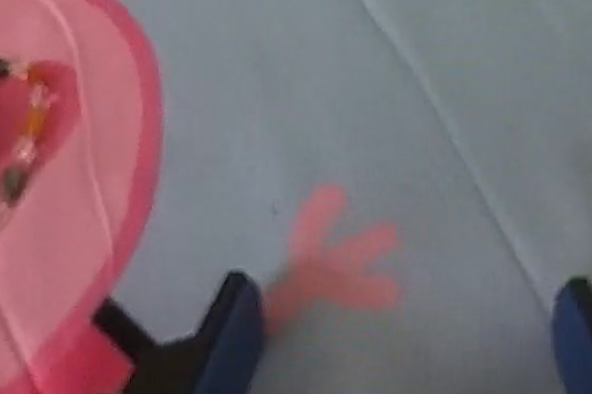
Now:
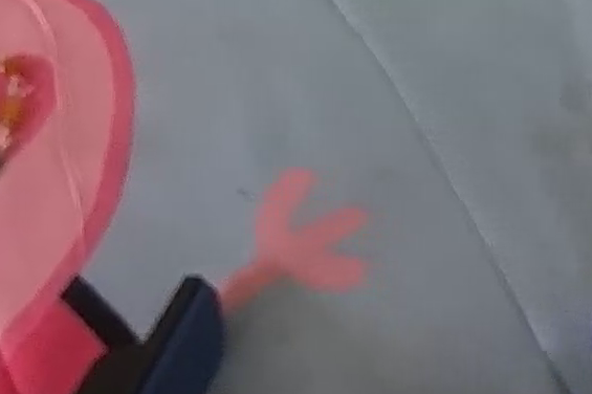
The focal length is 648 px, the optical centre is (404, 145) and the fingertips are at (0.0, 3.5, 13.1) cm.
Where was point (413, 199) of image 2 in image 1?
[447, 215]
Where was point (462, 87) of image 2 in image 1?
[496, 97]
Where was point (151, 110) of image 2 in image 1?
[179, 121]
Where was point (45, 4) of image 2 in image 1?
[67, 7]
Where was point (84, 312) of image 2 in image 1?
[116, 336]
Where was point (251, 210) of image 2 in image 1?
[283, 227]
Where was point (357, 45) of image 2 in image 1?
[388, 52]
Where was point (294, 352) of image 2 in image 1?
[329, 373]
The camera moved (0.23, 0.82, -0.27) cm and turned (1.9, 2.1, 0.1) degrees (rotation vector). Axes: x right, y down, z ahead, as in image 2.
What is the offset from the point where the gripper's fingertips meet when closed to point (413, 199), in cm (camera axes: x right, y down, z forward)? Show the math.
Match in image 1: (447, 215)
Lens distortion: small
With the camera's turn undone = (447, 215) rotated by (-1.9, -2.1, -0.1) degrees = (423, 237)
Shift in y = 237 - 199 = 38 px
Pixels from centre = 237 - 145 = 92 px
Depth = (focal length * move down - pixels from centre * move ahead) / shift = (648 * 0.82 - 92 * (-0.27)) / 38 = (531.36 - (-24.84)) / 38 = 556.2 / 38 = 14.6 cm
Right of the camera = (x - centre x) * depth / focal length = (413 - 404) * 14.6 / 648 = 0.2 cm
Down from the camera = (y - centre y) * depth / focal length = (199 - 145) * 14.6 / 648 = 1.2 cm
Offset = (right, down, depth) - fingertips = (0.2, 1.2, 14.6) - (0.0, 3.5, 13.1) = (0.2, -2.3, 1.5) cm
Between the fingers? no
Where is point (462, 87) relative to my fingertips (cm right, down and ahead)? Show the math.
Match in image 1: (496, 97)
Lens distortion: small
With the camera's turn undone = (496, 97) rotated by (-1.9, -2.1, -0.1) degrees = (472, 119)
Shift in y = 119 - 87 = 32 px
Pixels from centre = 119 - 145 = -26 px
Depth = (focal length * move down - pixels from centre * move ahead) / shift = (648 * 0.82 - (-26) * (-0.27)) / 32 = (531.36 - 7.02) / 32 = 524.34 / 32 = 16.4 cm
Right of the camera = (x - centre x) * depth / focal length = (462 - 404) * 16.4 / 648 = 1.5 cm
Down from the camera = (y - centre y) * depth / focal length = (87 - 145) * 16.4 / 648 = -1.5 cm
Offset = (right, down, depth) - fingertips = (1.5, -1.5, 16.4) - (0.0, 3.5, 13.1) = (1.5, -5.0, 3.3) cm
Between the fingers? no
